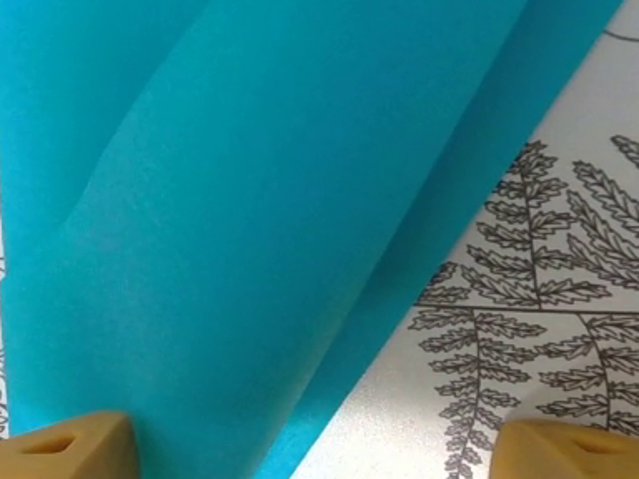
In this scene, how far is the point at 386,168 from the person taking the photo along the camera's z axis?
7.6 cm

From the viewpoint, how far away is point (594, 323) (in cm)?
8.2

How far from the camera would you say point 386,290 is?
0.09m

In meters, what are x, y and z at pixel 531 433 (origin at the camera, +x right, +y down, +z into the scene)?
(0.028, 0.025, 0.086)

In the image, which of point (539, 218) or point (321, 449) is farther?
point (321, 449)

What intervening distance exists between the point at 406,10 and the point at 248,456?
0.07 meters

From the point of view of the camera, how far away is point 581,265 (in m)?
0.08

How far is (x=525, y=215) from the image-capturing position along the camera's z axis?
0.260ft

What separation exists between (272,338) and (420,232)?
0.077ft

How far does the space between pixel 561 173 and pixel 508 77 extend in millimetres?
13

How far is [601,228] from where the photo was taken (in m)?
0.08

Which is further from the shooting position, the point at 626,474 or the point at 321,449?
the point at 321,449

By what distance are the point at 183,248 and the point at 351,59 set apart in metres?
0.03

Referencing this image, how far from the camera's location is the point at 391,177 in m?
0.08

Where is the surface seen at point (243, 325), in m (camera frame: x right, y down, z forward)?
(-0.010, 0.011, 0.086)

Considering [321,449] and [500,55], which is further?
[321,449]

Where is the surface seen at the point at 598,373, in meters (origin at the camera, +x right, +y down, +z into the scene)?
(0.036, 0.017, 0.084)

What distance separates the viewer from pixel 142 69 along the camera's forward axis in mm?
81

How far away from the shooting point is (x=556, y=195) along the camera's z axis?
77 millimetres

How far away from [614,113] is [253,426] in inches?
2.44

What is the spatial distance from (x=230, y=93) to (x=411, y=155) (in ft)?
0.07
